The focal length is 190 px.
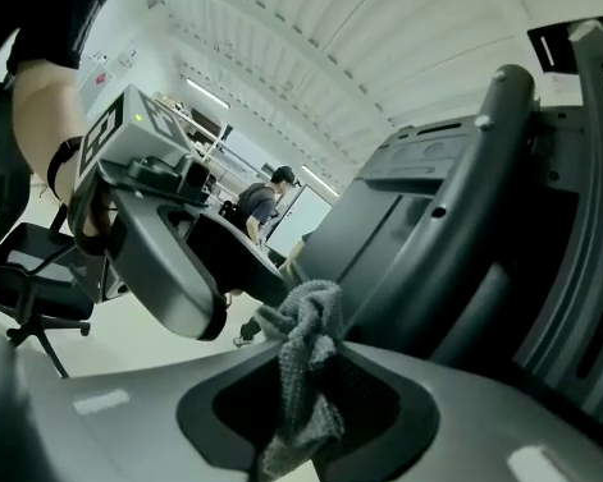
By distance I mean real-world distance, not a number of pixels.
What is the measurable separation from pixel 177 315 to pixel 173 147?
133mm

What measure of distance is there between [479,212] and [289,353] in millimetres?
139

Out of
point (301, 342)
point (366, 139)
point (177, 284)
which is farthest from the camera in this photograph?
point (366, 139)

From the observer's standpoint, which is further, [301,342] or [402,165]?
[402,165]

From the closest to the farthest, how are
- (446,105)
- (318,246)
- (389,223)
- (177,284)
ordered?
(177,284) < (389,223) < (318,246) < (446,105)

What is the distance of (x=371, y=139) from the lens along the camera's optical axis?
101.39 inches

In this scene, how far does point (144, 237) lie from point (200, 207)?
0.320 feet

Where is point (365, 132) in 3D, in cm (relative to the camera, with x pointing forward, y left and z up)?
(249.9, -90.8, 158.1)

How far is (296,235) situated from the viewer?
2412mm

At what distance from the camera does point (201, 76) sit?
352.5 centimetres

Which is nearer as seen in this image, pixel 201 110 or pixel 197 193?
pixel 197 193

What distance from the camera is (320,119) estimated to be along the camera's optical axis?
2951mm

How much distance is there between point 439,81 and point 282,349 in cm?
208.1

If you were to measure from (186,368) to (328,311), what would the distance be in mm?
78

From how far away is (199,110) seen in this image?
405.2 centimetres

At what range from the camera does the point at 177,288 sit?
71 millimetres

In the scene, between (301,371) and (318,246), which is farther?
(318,246)

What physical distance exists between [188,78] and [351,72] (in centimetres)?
370.2

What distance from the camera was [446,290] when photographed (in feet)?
0.310

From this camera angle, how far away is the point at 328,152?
3571mm

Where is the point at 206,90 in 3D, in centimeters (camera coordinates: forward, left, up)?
(324.8, 201.1, 313.9)

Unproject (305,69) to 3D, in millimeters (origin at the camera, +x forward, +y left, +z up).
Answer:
(2004, -19, 2193)

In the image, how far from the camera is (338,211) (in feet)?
1.809
